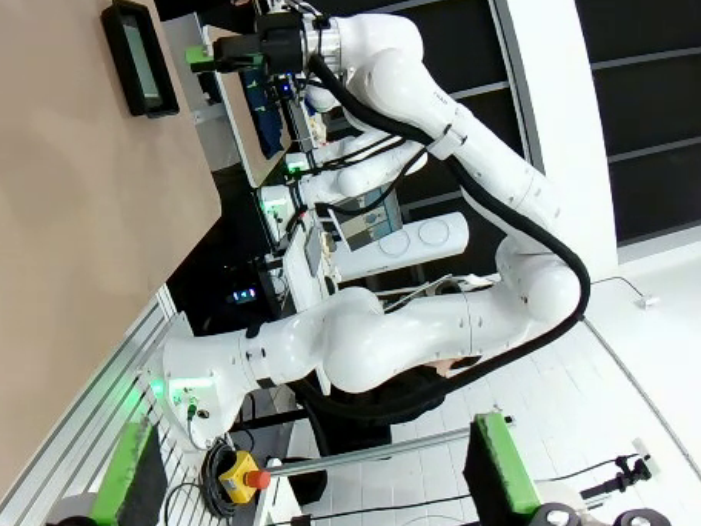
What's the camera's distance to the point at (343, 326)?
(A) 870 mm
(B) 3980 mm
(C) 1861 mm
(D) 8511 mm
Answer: (A)
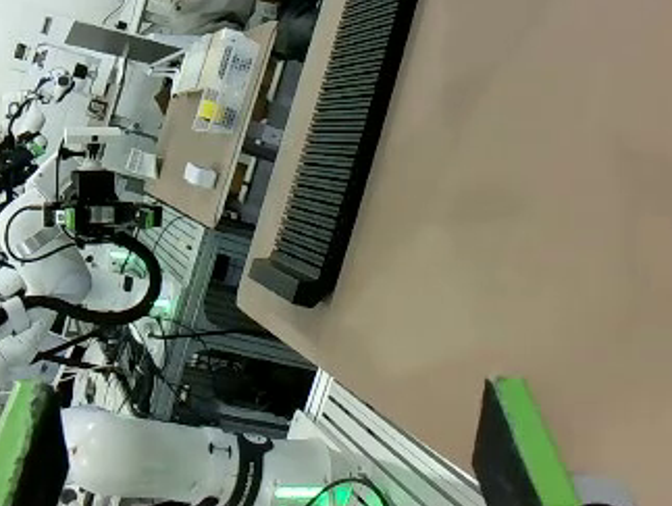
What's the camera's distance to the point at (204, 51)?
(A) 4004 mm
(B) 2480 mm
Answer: (B)
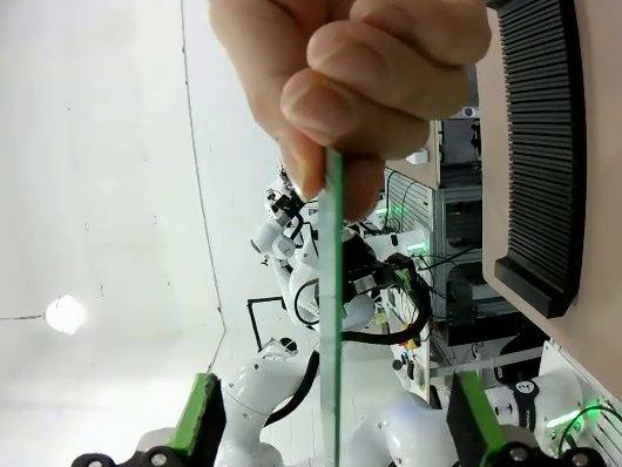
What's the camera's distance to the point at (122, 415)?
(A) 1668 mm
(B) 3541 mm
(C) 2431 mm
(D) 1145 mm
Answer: (B)
